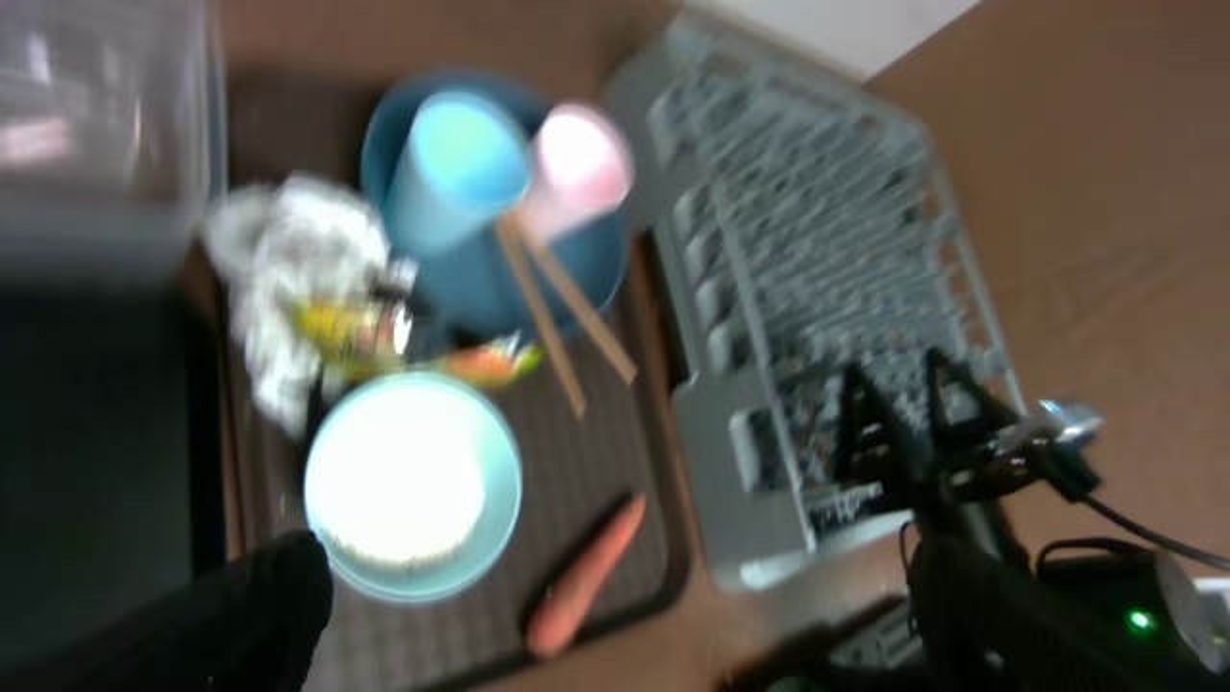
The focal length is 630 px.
Q1. The light blue plastic cup located at (464,164) — real length? Round it.
A1. 0.10 meters

Q2. What gripper opening do I need for the light blue plastic cup located at (464,164)? Round it.
A2. 0.07 meters

Q3. Quick check: how far is the brown tray located at (442,644) from the carrot located at (558,617)? Round it.
A3. 0.07 meters

Q4. Tell me the distance between the camera and the light blue plastic cup located at (464,164). Round it.
A4. 0.41 meters

